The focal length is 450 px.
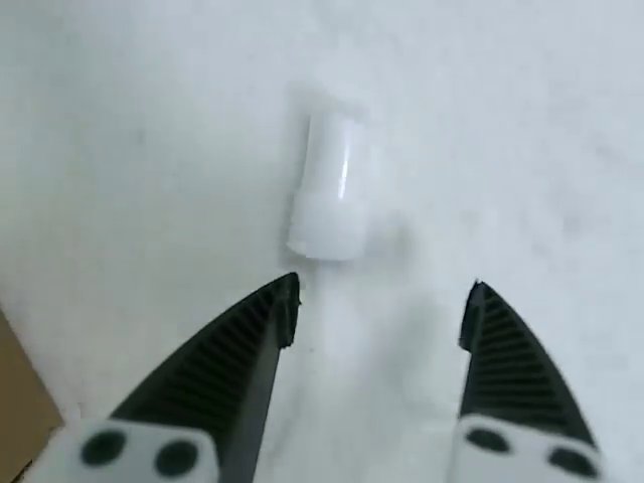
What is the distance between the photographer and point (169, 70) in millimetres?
145

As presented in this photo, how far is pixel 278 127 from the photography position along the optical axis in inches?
5.73

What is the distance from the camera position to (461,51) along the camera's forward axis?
0.13 meters

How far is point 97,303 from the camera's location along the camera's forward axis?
168mm

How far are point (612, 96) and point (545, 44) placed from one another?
0.084 ft

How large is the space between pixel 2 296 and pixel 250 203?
0.10m

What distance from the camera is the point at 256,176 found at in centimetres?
15.1

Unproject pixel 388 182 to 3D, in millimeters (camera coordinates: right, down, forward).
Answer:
(18, -19, 146)

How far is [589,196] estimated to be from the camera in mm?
141

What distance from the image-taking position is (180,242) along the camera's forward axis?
6.29 inches

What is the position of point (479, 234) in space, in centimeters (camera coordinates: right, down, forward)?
(4.7, -0.2, 14.6)

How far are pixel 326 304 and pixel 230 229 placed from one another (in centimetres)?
4.2

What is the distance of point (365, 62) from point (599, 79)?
6.9 centimetres

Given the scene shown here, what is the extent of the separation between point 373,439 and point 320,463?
0.074 ft

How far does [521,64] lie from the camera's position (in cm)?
13.3

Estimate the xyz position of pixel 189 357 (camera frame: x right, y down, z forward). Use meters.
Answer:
(-0.031, 0.025, 0.098)

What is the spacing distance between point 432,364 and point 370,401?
0.03 m

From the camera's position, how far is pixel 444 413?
6.43 inches
